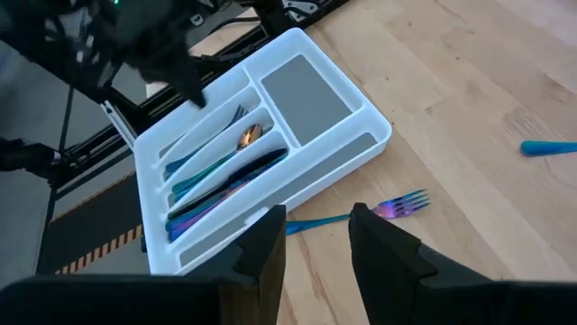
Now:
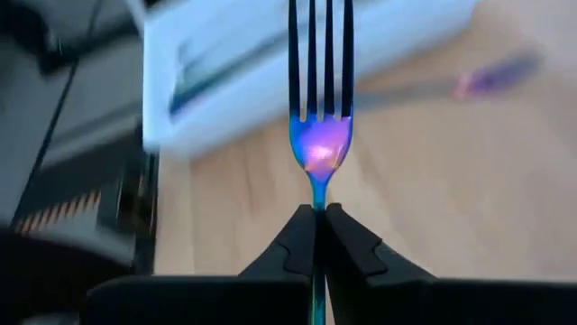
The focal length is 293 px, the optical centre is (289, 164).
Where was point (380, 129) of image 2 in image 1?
[326, 251]
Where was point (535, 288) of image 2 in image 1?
on the gripper
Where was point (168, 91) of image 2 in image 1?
[163, 214]
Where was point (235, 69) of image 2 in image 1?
[214, 194]
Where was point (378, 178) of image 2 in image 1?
[327, 296]
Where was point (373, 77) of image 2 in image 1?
[320, 199]
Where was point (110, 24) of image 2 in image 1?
[103, 133]
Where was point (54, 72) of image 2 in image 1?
[63, 183]
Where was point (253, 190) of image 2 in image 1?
hidden
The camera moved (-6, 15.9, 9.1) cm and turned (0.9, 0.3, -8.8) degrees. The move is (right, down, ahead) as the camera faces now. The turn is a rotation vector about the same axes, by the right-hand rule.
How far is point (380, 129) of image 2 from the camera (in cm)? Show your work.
Same point in image 1: (326, 251)
Lens distortion: small
Corrected for the turn = (326, 251) rotated by (-0.9, -0.3, 8.8) degrees = (310, 261)
Parallax in y = 261 - 129 = 132 px
Pixels from centre = 261 - 164 = 97 px
Depth = (focal length × move down - pixels from centre × move ahead) / parallax = (293 × 15.9 - 97 × 9.1) / 132 = (4658.7 - 882.7) / 132 = 3776 / 132 = 28.6 cm
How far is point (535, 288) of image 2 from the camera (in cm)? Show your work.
Same point in image 1: it moves with the camera, so can't triangulate
Depth by eye ≈ 3.4 cm
